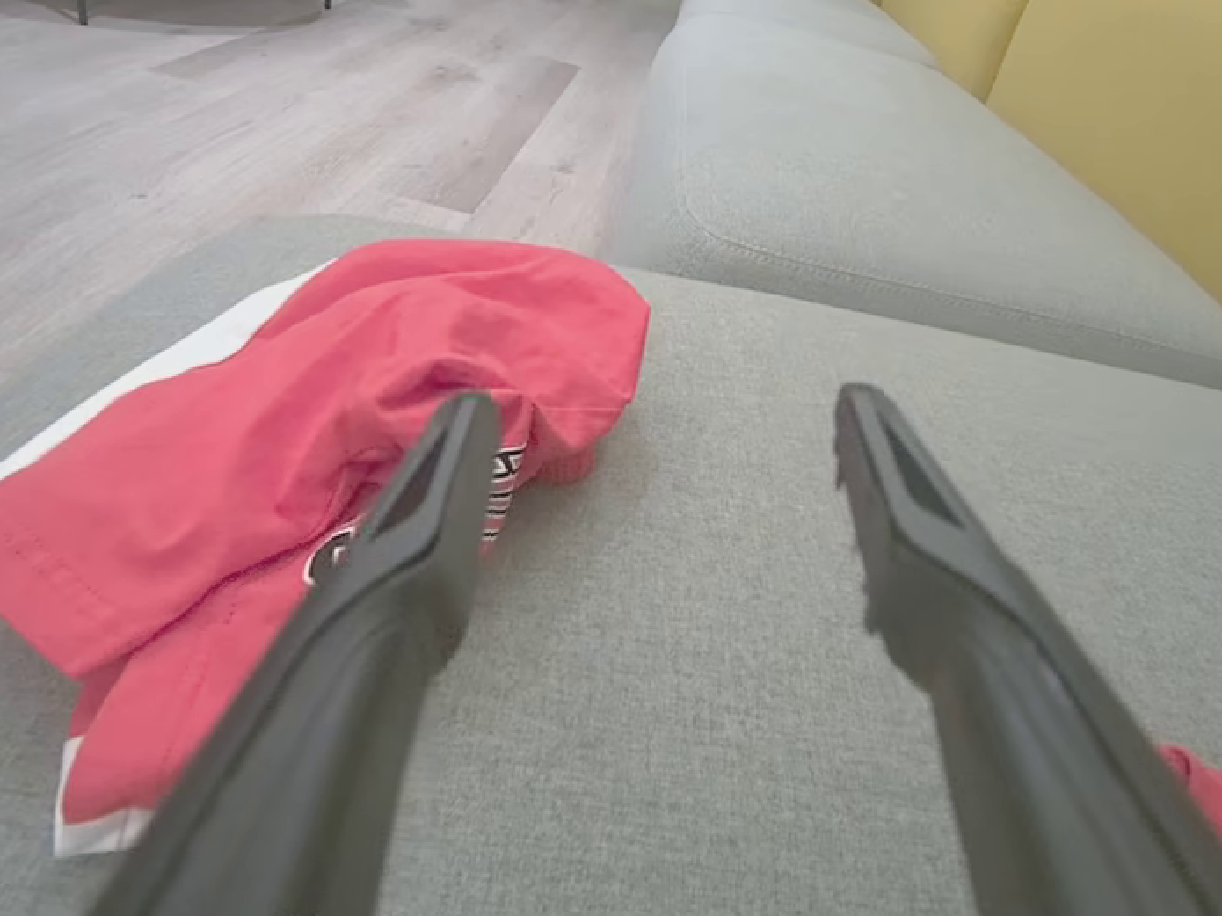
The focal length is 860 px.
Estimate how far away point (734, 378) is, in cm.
39.6
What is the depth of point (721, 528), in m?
0.303
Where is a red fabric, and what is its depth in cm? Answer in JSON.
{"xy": [132, 551], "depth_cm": 21.1}
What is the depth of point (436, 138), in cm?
168.1
